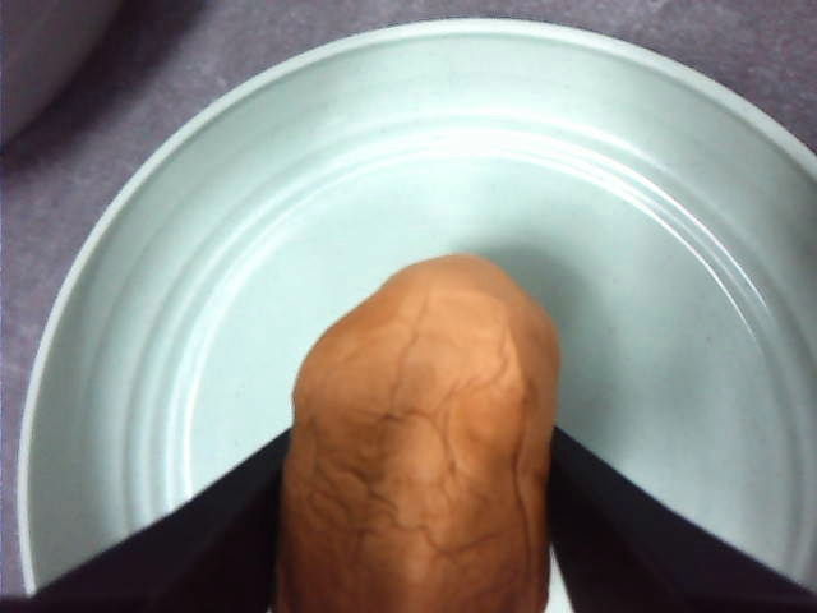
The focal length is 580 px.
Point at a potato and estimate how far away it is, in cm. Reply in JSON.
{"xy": [418, 462], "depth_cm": 8.5}
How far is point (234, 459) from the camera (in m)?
0.155
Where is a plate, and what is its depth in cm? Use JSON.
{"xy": [636, 194], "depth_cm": 13.6}
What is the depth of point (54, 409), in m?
0.144
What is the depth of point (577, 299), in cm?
14.0
